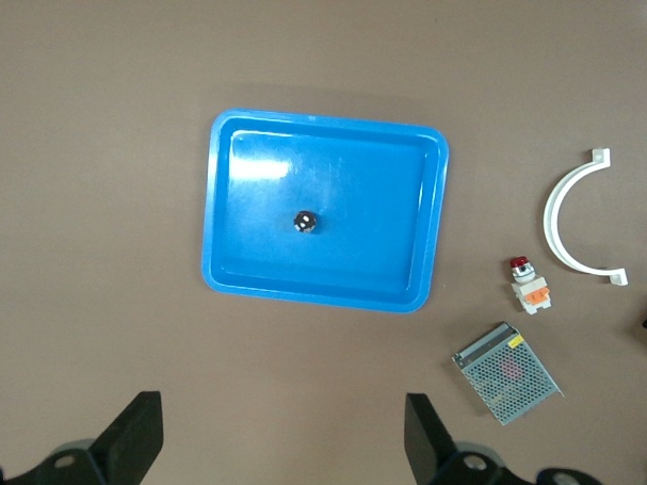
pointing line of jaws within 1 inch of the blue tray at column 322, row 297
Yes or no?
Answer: no
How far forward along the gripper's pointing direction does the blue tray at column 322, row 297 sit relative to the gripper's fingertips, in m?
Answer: 0.438 meters
